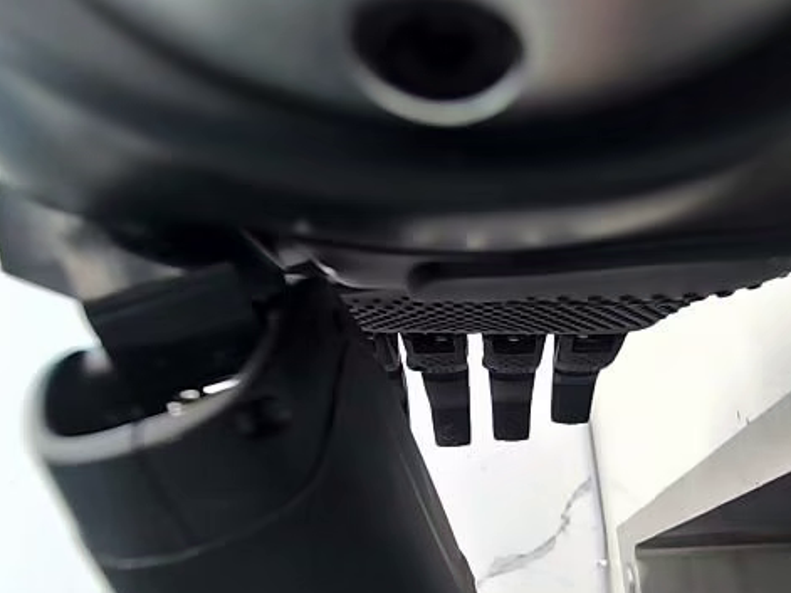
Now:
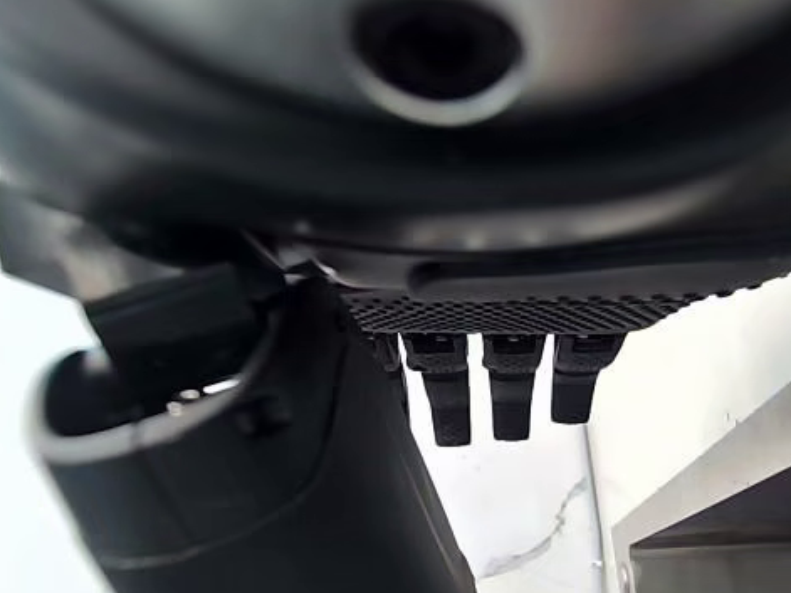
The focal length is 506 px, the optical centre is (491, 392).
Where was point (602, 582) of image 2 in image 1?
[606, 581]
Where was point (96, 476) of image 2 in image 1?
on the gripper
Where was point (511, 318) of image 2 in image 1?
on the gripper
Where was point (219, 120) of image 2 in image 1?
on the gripper
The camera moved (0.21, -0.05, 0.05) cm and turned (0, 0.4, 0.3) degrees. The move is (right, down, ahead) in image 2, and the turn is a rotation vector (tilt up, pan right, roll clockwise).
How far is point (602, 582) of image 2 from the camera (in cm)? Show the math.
Match in image 1: (606, 581)
Lens distortion: small
Corrected for the turn = (606, 581) rotated by (0, -0.4, -0.3) degrees = (603, 580)
Shift in y = 580 − 582 = -2 px, too small to triangulate
Depth by eye ≈ 53.5 cm
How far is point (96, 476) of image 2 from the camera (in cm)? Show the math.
Match in image 1: it moves with the camera, so can't triangulate
Depth by eye ≈ 4.6 cm
